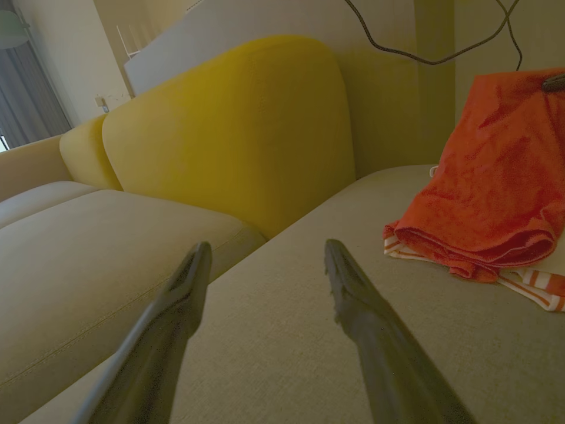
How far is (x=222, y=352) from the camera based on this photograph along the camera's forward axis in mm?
258

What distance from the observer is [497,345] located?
0.208m

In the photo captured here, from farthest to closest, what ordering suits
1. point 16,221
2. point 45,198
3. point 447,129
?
point 45,198 → point 16,221 → point 447,129

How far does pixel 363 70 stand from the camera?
61.7 cm

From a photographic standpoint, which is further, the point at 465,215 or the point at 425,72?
the point at 425,72

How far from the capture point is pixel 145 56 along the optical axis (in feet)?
4.105

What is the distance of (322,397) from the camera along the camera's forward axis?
201 mm

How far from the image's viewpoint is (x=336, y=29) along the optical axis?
24.30 inches

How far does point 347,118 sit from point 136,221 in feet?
1.904

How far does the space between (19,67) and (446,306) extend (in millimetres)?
3530

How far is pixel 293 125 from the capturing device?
57.8 cm

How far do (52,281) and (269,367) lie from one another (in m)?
0.520

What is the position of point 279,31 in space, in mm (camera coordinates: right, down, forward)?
(-7, -453, 707)

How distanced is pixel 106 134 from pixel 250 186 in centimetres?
93.2

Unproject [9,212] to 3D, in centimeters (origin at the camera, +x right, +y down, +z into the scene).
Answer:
(-131.7, 0.3, 128.4)

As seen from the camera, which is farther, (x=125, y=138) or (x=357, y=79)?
(x=125, y=138)

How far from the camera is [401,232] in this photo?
32.7 centimetres

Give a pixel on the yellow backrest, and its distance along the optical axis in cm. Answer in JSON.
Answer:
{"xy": [232, 129], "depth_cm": 57.6}
